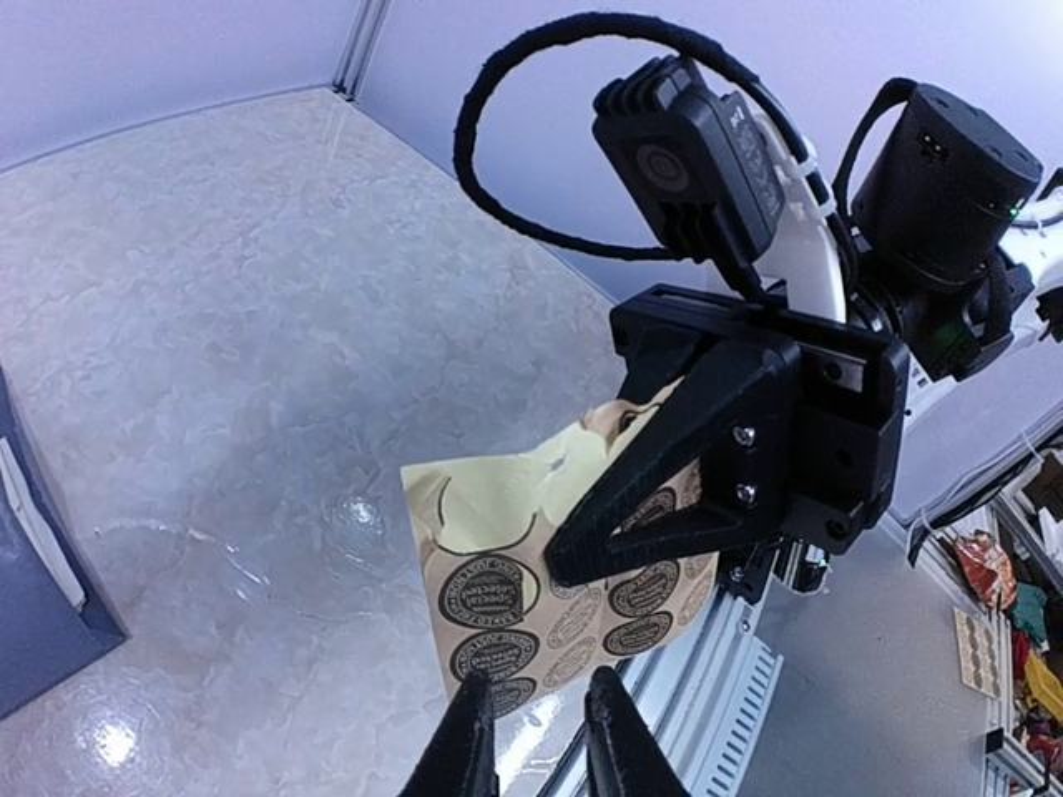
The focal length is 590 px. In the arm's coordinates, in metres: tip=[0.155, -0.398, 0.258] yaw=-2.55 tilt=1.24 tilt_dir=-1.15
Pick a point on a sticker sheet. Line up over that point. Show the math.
Sticker sheet: at (490, 588)
Going straight down, the gripper lands at: (339, 777)
Error right in the picture ~ 0.004 m
Error up in the picture ~ 0.036 m
Picture right, in the arm's axes = (cos(yaw), sin(yaw)) = (cos(-2.55), sin(-2.55)) = (-0.830, -0.558)
Picture up, in the arm's axes = (-sin(yaw), cos(yaw)) = (0.558, -0.830)
Move = error right * picture right + error up * picture up = 0.004 * (-0.830, -0.558) + 0.036 * (0.558, -0.830) = (0.017, -0.032) m
Target = tip + move = (0.155, -0.398) + (0.017, -0.032) = (0.172, -0.430) m
Distance to move = sqrt(0.017**2 + (-0.032)**2) = 0.036 m
Lined up to begin with (within 0.02 m)? 0.036 >= 0.02, so no
